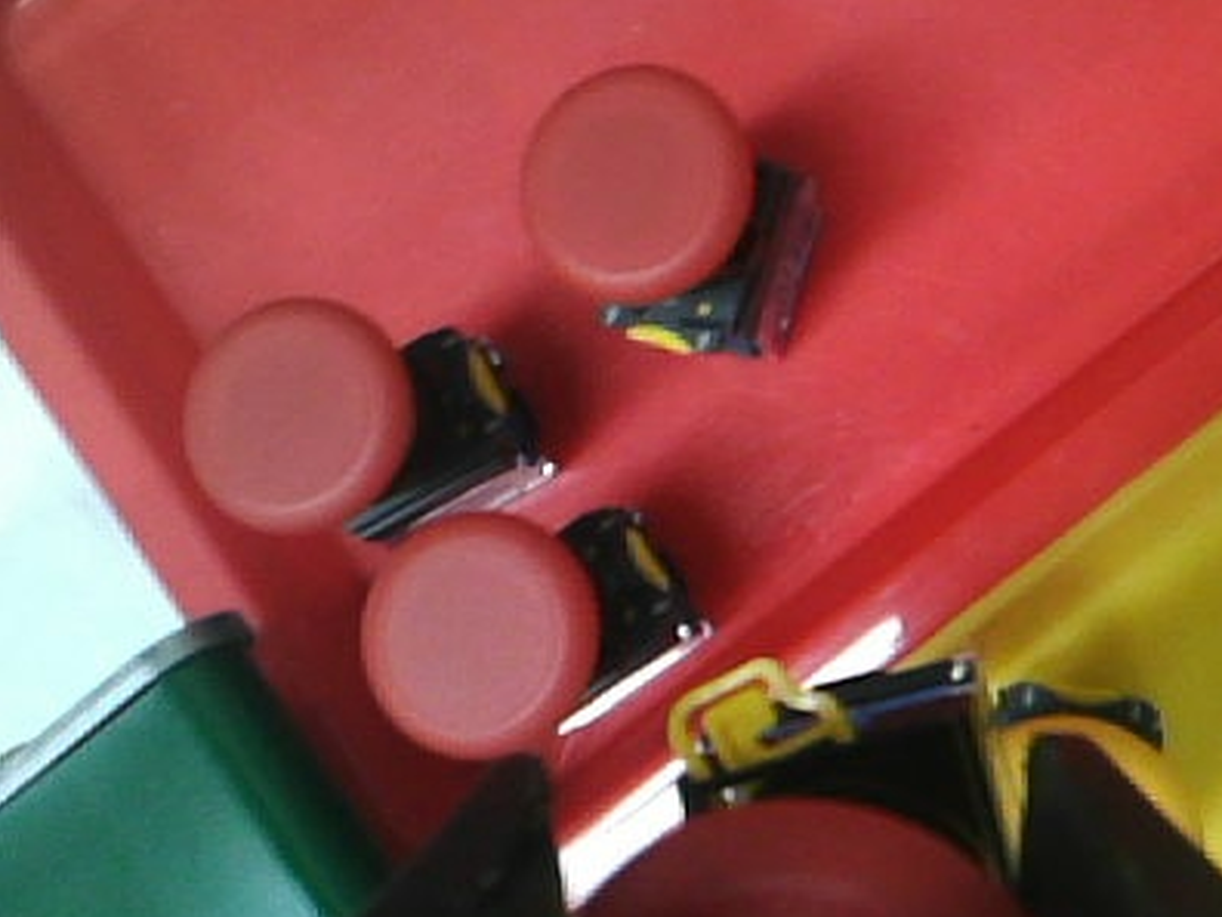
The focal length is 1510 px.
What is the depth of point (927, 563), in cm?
26.2
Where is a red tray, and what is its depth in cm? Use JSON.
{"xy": [1140, 47], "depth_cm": 29.4}
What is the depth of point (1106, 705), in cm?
25.7
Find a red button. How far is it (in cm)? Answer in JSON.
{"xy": [640, 162], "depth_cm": 22.8}
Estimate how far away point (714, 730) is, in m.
0.110
